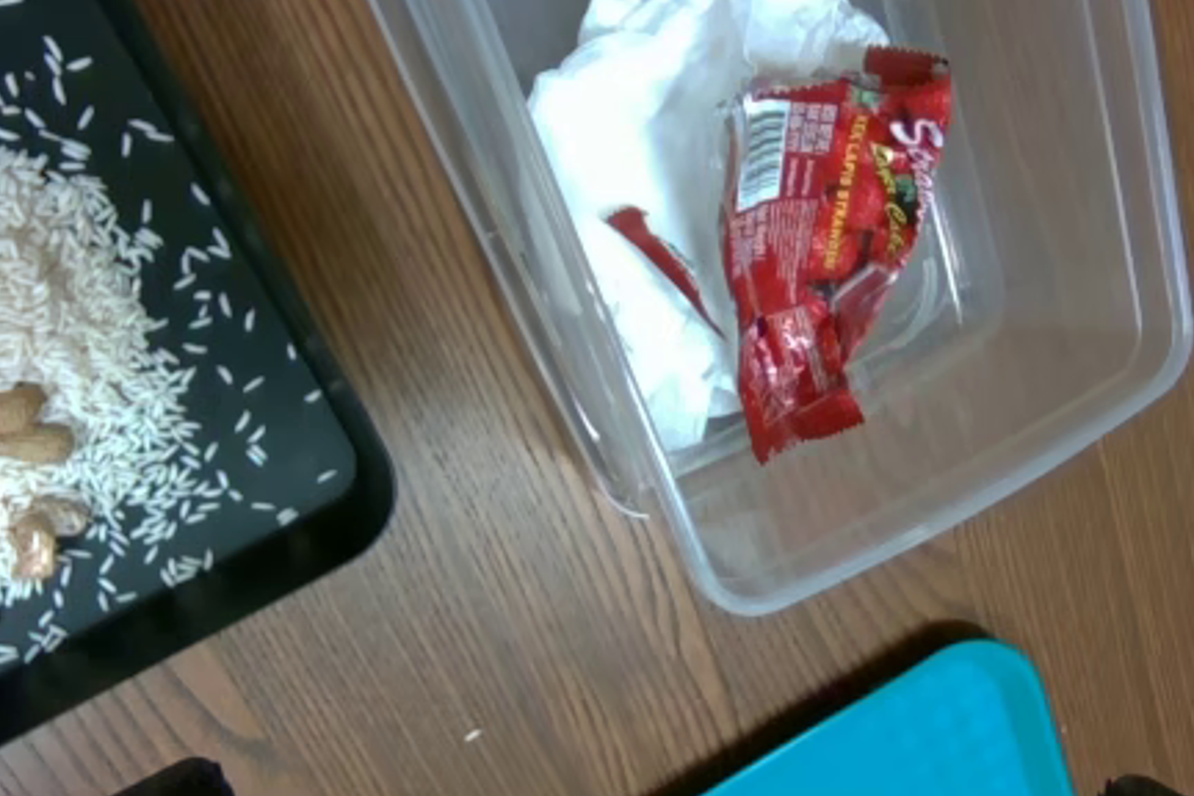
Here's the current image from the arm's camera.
**Question:** Set the gripper width for the small red snack wrapper at (x=838, y=142): how wide is it?
A. 60 millimetres
B. 33 millimetres
**Answer:** A

**Question:** Measure the small red snack wrapper at (x=838, y=142) for me, longest side.
A. 208 millimetres
B. 112 millimetres
**Answer:** B

